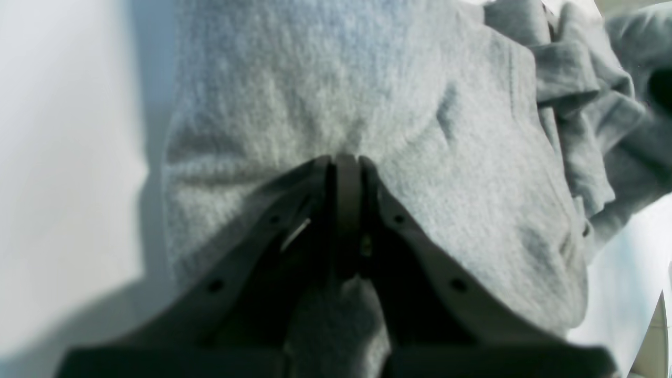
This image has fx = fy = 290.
Which is farther out, the spot at (x=217, y=289) or the spot at (x=293, y=61)? the spot at (x=293, y=61)
From this vantage point, how far off is the spot at (x=386, y=169), in cm? approx. 11.5 cm
please estimate depth for the spot at (x=323, y=330)
In cm, please. approx. 9.2 cm
Tell me the distance from the viewpoint to the spot at (x=355, y=185). In cm, please. approx. 9.3 cm
Let me know the depth of the spot at (x=224, y=93). In cm, please. approx. 9.4 cm
Straight-line distance, the spot at (x=355, y=185) to the spot at (x=323, y=330), in cm? approx. 4.8 cm
I'd like the distance from the camera to the spot at (x=188, y=249). In cm, please. approx. 8.9 cm
